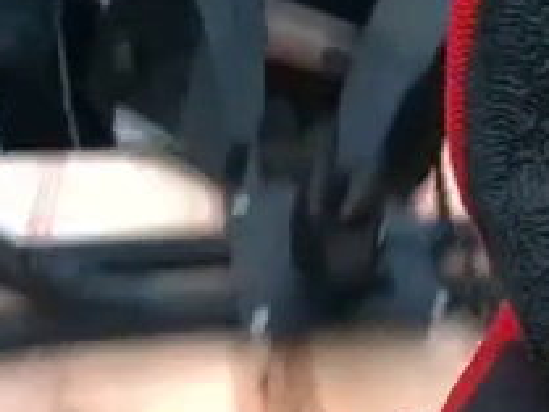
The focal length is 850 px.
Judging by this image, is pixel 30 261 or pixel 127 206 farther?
pixel 127 206

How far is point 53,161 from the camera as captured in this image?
2.134ft

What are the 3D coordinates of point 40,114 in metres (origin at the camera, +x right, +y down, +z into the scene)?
(-0.243, -0.099, 1.005)

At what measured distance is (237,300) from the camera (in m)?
0.505

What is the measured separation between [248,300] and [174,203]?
13.4 centimetres

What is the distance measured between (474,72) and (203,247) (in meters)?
0.465

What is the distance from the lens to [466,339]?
1.677 feet

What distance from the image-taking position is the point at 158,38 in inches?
8.08

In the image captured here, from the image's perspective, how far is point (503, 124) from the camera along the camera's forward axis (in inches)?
3.52

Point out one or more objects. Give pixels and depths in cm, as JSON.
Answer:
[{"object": "bunched gloves", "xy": [542, 371], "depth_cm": 8.7}]

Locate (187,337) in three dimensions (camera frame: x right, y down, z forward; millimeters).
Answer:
(-47, 76, 515)

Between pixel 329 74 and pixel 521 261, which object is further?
pixel 329 74

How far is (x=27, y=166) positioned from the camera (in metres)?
0.644

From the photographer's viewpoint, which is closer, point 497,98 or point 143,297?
point 497,98

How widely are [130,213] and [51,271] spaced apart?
0.134 meters

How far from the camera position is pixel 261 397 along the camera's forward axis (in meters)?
0.479

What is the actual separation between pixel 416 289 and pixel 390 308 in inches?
0.82

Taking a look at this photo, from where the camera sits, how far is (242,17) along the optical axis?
0.183m
